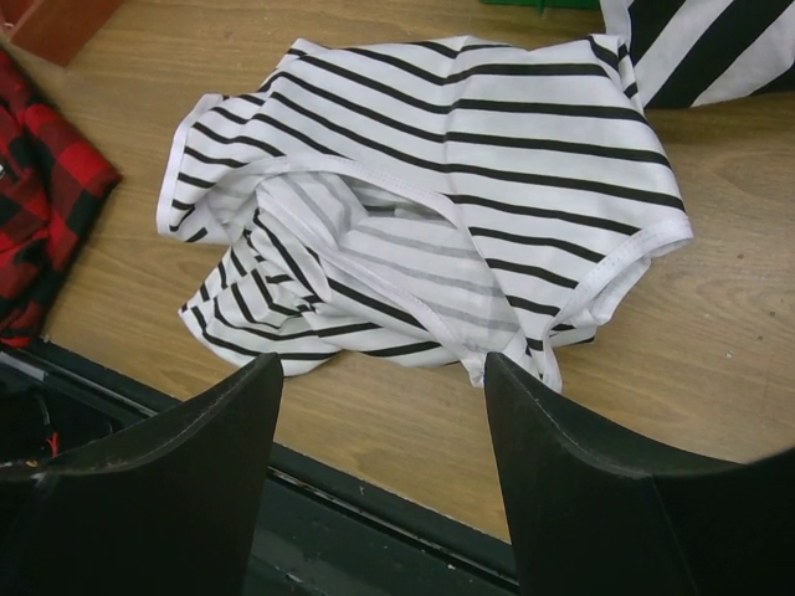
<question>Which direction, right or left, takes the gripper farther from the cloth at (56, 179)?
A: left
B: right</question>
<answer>B: right</answer>
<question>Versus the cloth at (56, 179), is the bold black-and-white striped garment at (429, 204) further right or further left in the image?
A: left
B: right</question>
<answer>B: right</answer>
